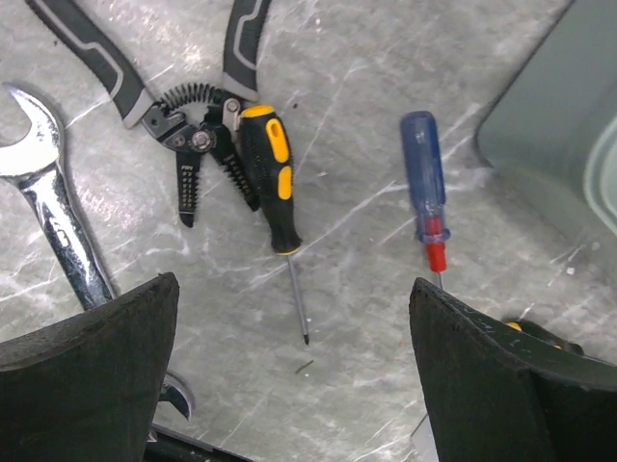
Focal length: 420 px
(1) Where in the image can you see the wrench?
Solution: x=49, y=192
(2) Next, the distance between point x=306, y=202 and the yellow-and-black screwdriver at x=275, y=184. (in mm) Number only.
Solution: 37
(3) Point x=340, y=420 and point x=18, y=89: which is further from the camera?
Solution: point x=340, y=420
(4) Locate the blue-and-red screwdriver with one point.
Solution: x=425, y=184
